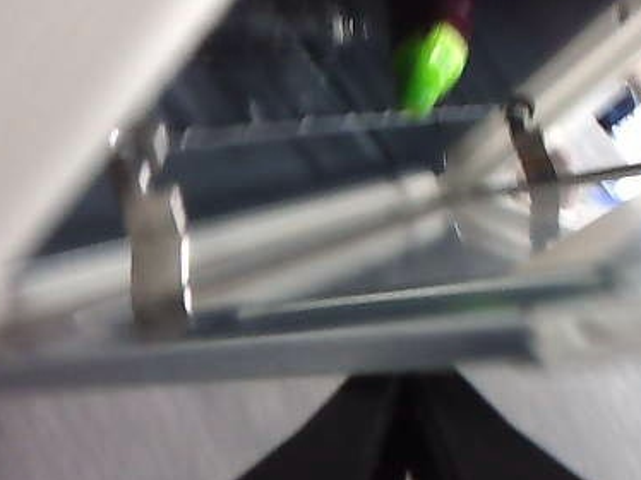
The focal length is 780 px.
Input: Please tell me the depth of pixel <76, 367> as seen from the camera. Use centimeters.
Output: 14.5 cm
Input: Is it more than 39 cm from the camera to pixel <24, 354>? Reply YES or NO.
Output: NO
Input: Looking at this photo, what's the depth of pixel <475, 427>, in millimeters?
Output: 95 mm
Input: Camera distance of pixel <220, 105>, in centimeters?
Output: 34.9 cm
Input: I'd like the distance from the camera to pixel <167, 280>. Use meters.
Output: 0.179 m
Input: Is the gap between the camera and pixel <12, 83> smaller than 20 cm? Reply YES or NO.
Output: YES
